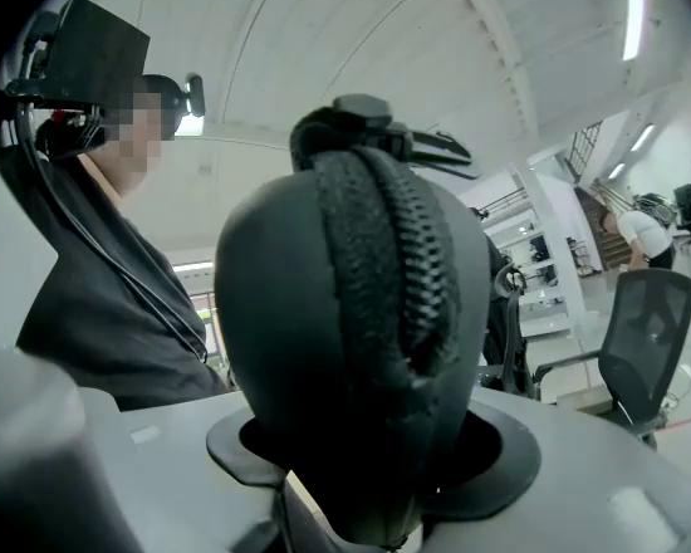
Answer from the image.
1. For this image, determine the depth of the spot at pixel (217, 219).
Roughly 247.8 centimetres.
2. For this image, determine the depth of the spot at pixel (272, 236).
Roughly 6.0 centimetres.
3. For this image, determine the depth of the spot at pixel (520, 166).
Roughly 193.3 centimetres.
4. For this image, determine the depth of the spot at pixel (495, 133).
Roughly 182.6 centimetres.
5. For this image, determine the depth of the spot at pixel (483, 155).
Roughly 230.2 centimetres.
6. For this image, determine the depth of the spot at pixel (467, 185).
Roughly 277.9 centimetres.
